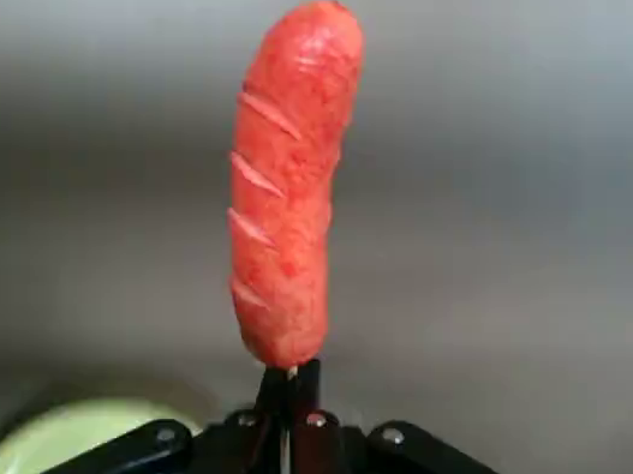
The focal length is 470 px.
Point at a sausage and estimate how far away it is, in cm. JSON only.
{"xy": [300, 82], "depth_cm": 9.6}
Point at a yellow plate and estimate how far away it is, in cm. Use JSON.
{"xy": [69, 430], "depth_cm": 30.3}
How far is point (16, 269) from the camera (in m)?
0.29
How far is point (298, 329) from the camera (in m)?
0.11
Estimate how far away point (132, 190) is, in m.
0.30
